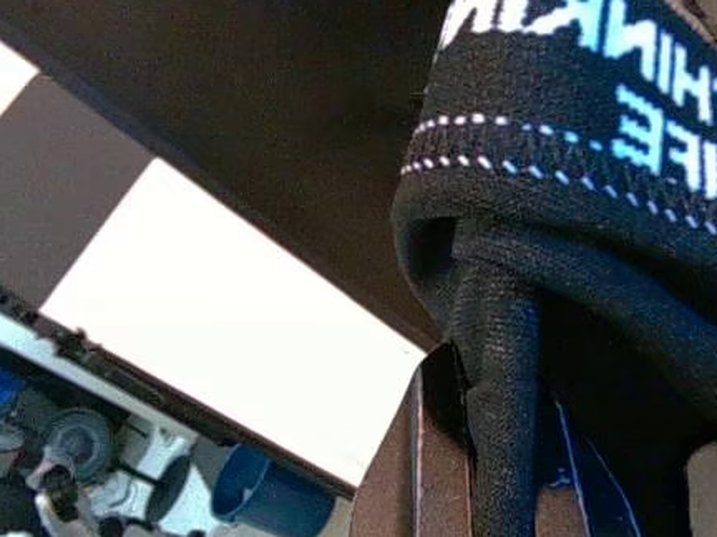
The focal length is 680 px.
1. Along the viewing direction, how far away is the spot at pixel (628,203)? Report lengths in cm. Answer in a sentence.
The depth is 7.0 centimeters.
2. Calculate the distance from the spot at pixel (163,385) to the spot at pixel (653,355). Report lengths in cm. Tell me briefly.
Roughly 119.5 centimeters in a straight line.
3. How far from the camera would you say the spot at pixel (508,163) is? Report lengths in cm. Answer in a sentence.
I'd say 7.0 centimeters.
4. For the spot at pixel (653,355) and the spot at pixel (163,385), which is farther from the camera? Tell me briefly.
The spot at pixel (163,385).
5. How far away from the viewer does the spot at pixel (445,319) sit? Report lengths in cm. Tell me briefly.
Roughly 8.6 centimeters from the viewpoint.
